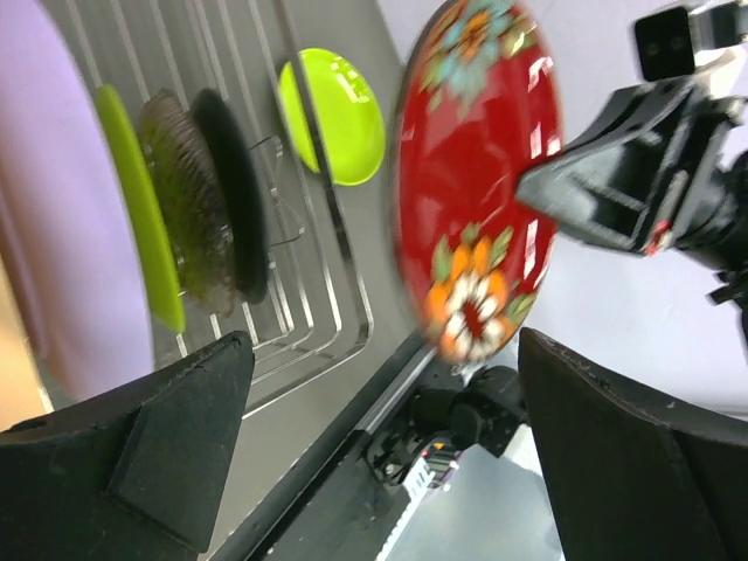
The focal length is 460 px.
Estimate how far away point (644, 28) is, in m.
0.294
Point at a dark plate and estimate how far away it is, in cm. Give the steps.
Pixel: (214, 119)
Edges: (209, 89), (264, 297)
Apparent size = √((264 - 209)² + (297 - 89)²) = 215 px
Actual size ≈ 13.5 cm
Distance = focal length × actual size / apparent size = 460 × 13.5 / 215 = 28.9 cm
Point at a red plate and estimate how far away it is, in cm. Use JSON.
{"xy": [479, 119], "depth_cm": 20.4}
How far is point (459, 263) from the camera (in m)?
0.205
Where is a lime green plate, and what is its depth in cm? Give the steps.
Pixel: (157, 257)
Edges: (109, 85), (174, 329)
Apparent size = √((174 - 109)² + (329 - 85)²) = 253 px
Actual size ≈ 13.5 cm
Distance = focal length × actual size / apparent size = 460 × 13.5 / 253 = 24.5 cm
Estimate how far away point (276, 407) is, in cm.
42.6
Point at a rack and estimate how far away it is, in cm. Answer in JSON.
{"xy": [144, 47], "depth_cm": 37.0}
